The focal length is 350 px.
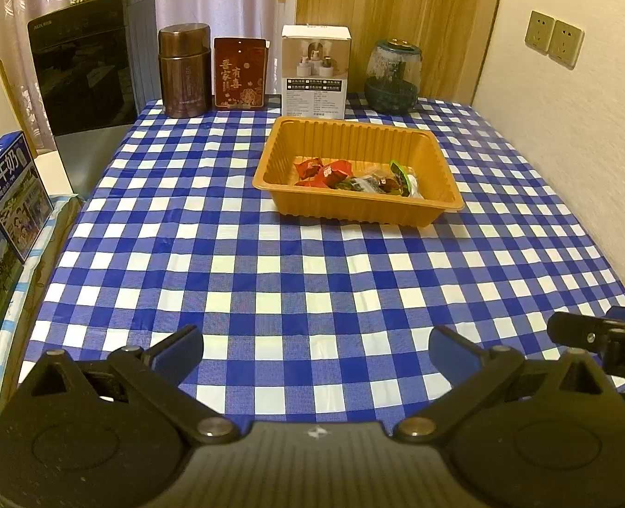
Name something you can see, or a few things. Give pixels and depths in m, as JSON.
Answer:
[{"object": "table", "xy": [280, 275], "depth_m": 0.403}, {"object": "brown metal canister", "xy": [185, 71], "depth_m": 0.592}, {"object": "snacks", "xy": [354, 178], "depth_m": 0.515}, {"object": "white product box", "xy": [315, 74], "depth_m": 0.616}, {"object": "orange ribbed plastic tray", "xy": [354, 136], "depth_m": 0.560}]

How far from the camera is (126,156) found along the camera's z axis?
54.8 centimetres

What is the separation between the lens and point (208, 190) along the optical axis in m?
0.501

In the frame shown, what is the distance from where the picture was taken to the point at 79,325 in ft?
1.052

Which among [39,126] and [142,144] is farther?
[39,126]

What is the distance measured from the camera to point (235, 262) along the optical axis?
41.0cm

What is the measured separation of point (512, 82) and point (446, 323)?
2.167 ft

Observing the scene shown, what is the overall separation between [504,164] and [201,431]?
0.747 metres

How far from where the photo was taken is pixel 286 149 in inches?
21.78

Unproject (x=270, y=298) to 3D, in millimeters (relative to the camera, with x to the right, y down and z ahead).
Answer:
(-47, 49, 379)

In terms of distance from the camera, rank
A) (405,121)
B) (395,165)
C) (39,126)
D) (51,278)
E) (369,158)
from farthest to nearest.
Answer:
(39,126) → (405,121) → (369,158) → (395,165) → (51,278)

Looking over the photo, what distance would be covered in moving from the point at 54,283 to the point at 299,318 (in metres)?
0.319

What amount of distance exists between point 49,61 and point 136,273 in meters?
0.782

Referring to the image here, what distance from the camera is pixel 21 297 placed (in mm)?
622

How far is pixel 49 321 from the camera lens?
0.315 metres

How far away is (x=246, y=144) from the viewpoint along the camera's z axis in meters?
0.598

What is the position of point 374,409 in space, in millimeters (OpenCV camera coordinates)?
(58, 146, 297)

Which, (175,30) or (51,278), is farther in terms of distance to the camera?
(175,30)
